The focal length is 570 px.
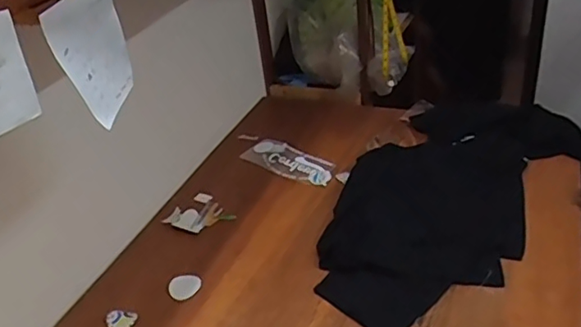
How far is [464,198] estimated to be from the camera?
3.989 feet

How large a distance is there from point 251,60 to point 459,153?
73.4 cm

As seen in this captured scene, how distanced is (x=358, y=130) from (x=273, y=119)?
24.5 cm

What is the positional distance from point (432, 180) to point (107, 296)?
0.711 meters

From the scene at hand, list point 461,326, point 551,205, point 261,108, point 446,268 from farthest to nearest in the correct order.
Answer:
point 261,108 → point 551,205 → point 446,268 → point 461,326

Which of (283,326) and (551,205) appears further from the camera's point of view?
(551,205)

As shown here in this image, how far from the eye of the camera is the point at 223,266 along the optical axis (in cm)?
116.2

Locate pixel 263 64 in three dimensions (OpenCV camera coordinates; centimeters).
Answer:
(-8.3, -30.6, 178.0)

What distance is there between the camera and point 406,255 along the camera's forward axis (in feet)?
3.631

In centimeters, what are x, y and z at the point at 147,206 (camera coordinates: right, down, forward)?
(-32.1, 9.7, 128.8)

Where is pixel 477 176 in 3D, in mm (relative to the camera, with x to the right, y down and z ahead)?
(420, 29, 1295)

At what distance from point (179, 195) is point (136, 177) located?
12.8 centimetres

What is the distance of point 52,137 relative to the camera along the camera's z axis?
1.099 m

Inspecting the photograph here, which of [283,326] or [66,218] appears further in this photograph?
[66,218]

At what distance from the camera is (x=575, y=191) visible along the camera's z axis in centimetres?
126.8

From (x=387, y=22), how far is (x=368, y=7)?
67 mm

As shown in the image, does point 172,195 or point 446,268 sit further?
point 172,195

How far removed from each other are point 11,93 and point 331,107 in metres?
1.159

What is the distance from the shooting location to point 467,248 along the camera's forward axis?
111.4 cm

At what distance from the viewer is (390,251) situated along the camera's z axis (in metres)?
1.116

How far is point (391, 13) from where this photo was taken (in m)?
1.546

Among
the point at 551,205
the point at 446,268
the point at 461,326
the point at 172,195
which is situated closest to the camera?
the point at 461,326

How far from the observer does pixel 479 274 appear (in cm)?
108.1
